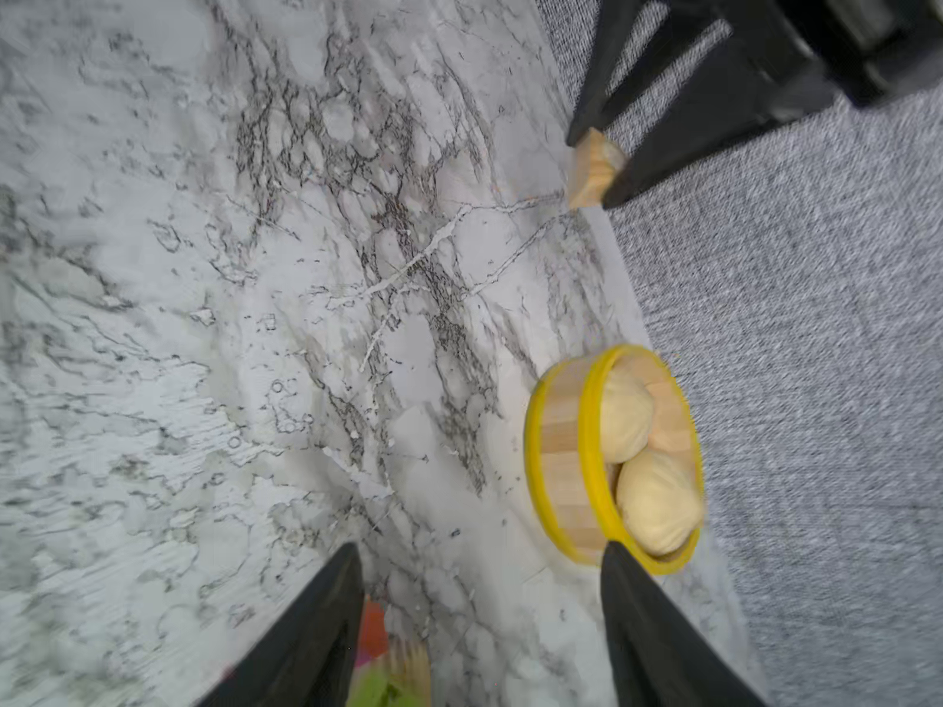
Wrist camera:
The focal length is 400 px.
> Which way, and how far, should the hand shift sideways to be centered on the round yellow steamer basket at (566, 472)?
a: left 59 millimeters
b: right 59 millimeters
b
> what's the forward distance to the round yellow steamer basket at (566, 472) from the fingertips along the gripper's axis
a: 539 millimeters
b: 348 millimeters
c: 225 millimeters
d: 146 millimeters
d
